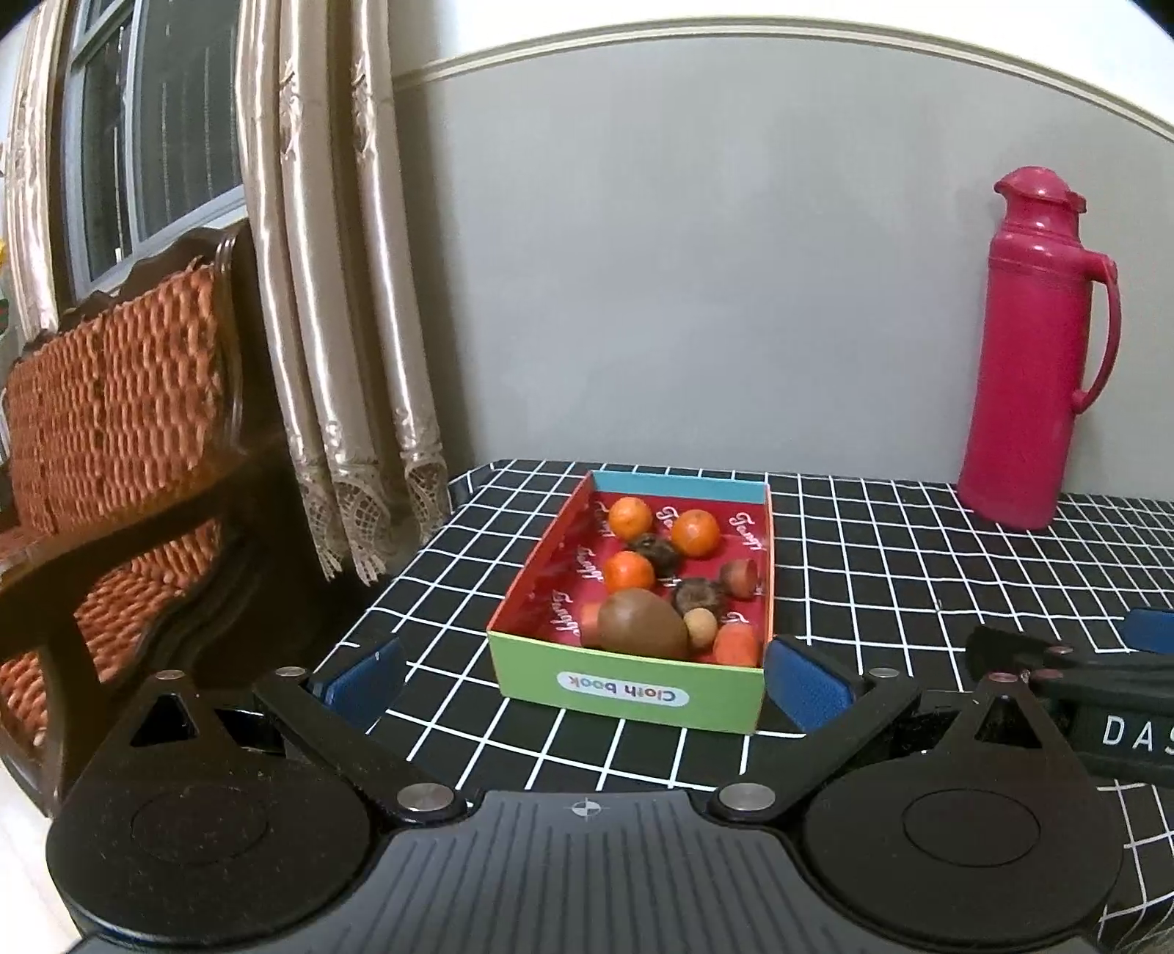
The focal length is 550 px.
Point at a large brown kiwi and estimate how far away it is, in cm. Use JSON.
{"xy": [637, 624], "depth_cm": 33.2}
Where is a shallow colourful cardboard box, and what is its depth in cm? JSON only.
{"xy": [540, 660], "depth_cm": 31.6}
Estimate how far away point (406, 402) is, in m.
0.675
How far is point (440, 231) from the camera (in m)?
0.652
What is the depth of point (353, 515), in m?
0.671
